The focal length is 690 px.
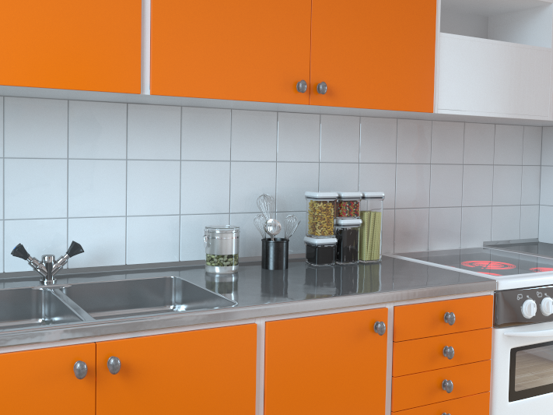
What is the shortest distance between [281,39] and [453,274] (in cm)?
96

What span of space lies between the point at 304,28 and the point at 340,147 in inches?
25.2

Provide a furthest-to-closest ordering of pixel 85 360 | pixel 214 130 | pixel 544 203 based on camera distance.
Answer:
pixel 544 203 > pixel 214 130 > pixel 85 360

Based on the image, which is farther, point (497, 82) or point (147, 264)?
point (497, 82)

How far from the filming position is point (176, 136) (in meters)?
2.35

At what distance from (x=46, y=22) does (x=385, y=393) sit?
4.54 ft

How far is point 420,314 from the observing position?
2058mm

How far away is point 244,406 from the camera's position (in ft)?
5.88

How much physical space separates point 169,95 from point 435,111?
1.00 metres

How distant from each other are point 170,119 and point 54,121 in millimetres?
377

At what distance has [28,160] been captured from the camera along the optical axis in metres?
2.13

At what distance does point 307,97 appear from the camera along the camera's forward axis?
218cm

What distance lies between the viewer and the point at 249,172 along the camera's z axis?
2497 mm

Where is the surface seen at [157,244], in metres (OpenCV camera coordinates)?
(-0.40, 0.13, 2.35)

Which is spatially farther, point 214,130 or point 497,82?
point 497,82

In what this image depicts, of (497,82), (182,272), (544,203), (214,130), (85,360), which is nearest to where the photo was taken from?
(85,360)

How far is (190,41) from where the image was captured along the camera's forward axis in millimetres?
1974

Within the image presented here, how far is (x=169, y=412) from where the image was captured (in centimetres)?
169

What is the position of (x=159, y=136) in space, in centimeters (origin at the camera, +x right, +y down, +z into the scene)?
(-39, -24, 232)

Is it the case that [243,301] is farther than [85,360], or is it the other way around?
[243,301]

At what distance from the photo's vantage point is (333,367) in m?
1.92

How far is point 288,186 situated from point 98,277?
790 millimetres

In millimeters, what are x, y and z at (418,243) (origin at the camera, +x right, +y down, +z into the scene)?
(604, 152, 2907)
